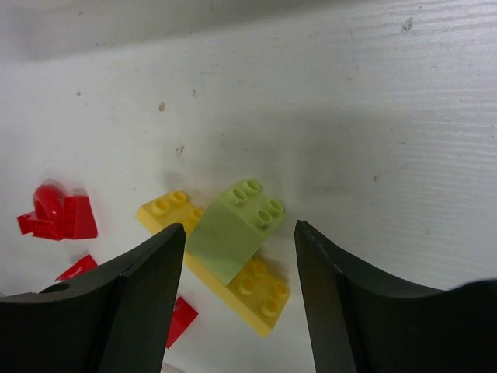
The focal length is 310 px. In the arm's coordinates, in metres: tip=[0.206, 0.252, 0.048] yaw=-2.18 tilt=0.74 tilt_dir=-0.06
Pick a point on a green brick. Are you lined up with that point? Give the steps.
Green brick: pixel (242, 217)
Where the gripper would land if lowered vertically: (239, 228)
Gap right in the picture ≈ 0.003 m
Gap up in the picture ≈ 0.007 m
Picture right, in the arm's axes = (cos(yaw), sin(yaw)) = (cos(-2.18), sin(-2.18)) = (-0.572, -0.820)
Picture up, in the arm's axes = (-sin(yaw), cos(yaw)) = (0.820, -0.572)
Move = gap right × picture right + gap up × picture up = 0.003 × (-0.572, -0.820) + 0.007 × (0.820, -0.572) = (0.004, -0.006) m
Target = tip + move = (0.206, 0.252) + (0.004, -0.006) = (0.210, 0.246) m
Length of the move = √(0.004² + (-0.006)²) = 0.007 m
Lined up (within 0.02 m)? 0.007 < 0.02, so yes
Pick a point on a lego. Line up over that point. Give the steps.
Lego: pixel (169, 209)
Where the gripper would land if lowered vertically: (239, 228)
Gap right in the picture ≈ -0.046 m
Gap up in the picture ≈ 0.002 m
Picture right, in the arm's axes = (cos(yaw), sin(yaw)) = (cos(-2.18), sin(-2.18)) = (-0.572, -0.820)
Picture up, in the arm's axes = (-sin(yaw), cos(yaw)) = (0.820, -0.572)
Move = gap right × picture right + gap up × picture up = -0.046 × (-0.572, -0.820) + 0.002 × (0.820, -0.572) = (0.028, 0.037) m
Target = tip + move = (0.206, 0.252) + (0.028, 0.037) = (0.234, 0.289) m
Length of the move = √(0.028² + 0.037²) = 0.046 m
Lined up already (within 0.02 m)? 0.046 ≥ 0.02, so no
